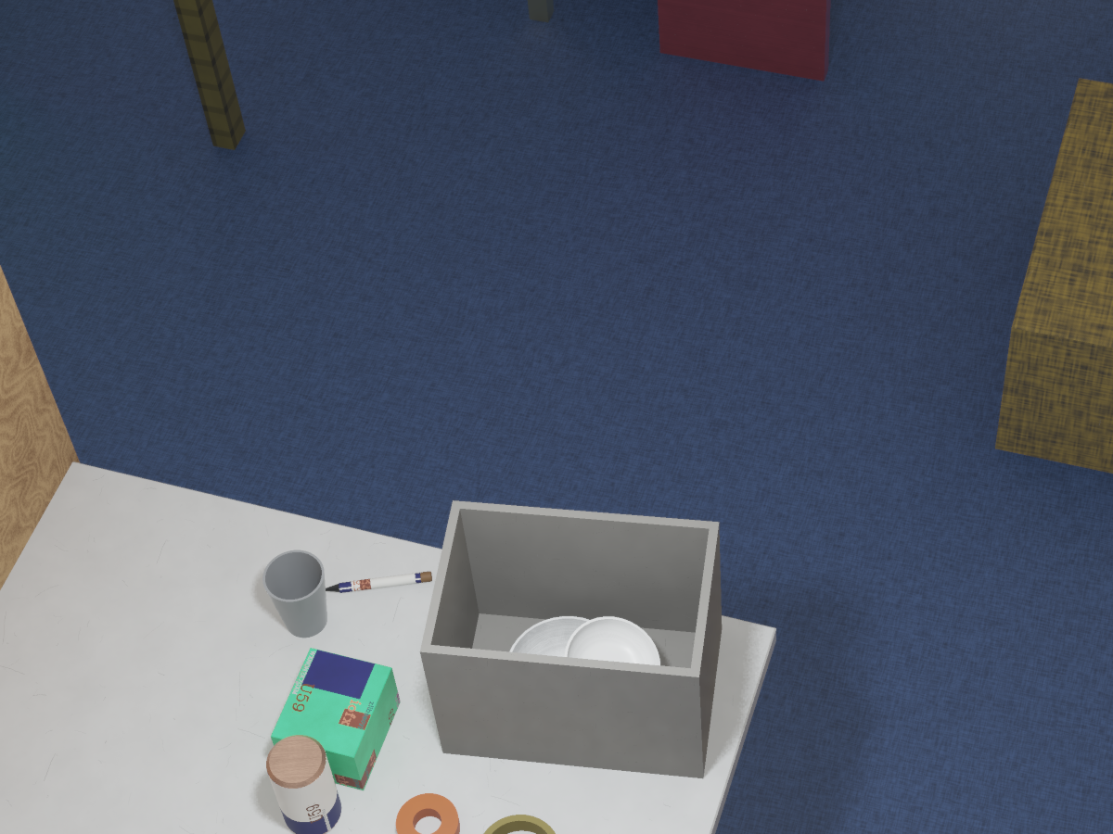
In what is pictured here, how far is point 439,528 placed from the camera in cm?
352.5

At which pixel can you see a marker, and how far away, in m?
(381,582), 2.702 m

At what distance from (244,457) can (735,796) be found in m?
1.003

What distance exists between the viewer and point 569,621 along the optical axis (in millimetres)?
2605

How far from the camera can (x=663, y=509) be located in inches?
138.44

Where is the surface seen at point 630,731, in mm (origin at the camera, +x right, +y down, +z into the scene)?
(81, 346, 2461)

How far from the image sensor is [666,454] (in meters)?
3.582

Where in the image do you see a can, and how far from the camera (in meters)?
[303,785], 2.418 meters

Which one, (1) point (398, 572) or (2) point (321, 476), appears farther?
(2) point (321, 476)

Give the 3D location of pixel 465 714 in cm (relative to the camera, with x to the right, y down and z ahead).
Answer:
(-10.2, 33.1, 248.6)

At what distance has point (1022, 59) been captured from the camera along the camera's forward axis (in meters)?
4.072

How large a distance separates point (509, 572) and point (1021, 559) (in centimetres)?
111.9

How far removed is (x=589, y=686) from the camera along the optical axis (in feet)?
7.861

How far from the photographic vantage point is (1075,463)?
3.502 metres

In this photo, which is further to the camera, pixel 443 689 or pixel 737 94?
pixel 737 94

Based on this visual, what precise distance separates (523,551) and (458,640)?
12.6cm

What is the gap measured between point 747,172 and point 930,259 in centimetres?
37.4

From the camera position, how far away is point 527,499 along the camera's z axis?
354.8 cm

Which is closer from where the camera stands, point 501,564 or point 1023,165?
point 501,564
